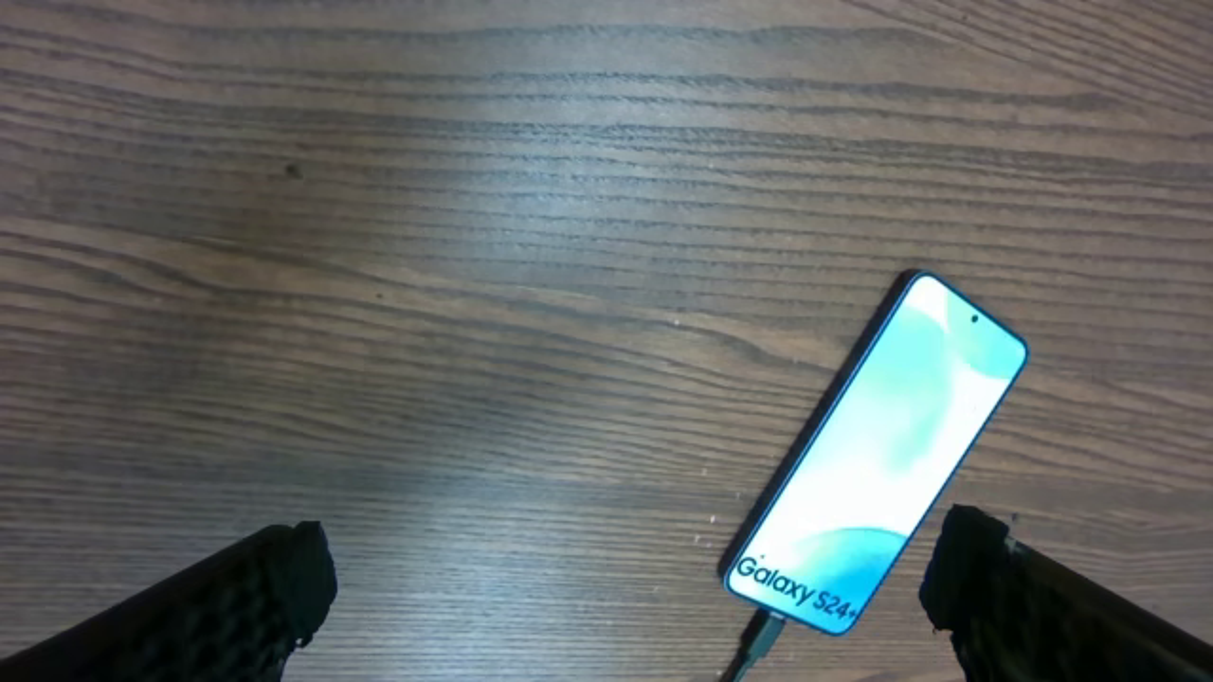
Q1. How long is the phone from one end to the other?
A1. It's about 155 millimeters long.

